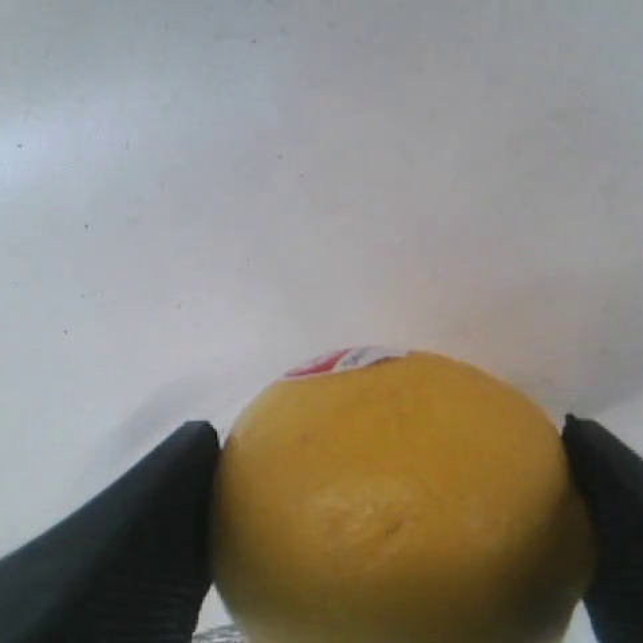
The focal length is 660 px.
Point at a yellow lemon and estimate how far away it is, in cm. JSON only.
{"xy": [398, 503], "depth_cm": 8.4}
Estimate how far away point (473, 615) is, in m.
0.063
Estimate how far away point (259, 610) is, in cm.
6.4
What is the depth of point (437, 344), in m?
0.153
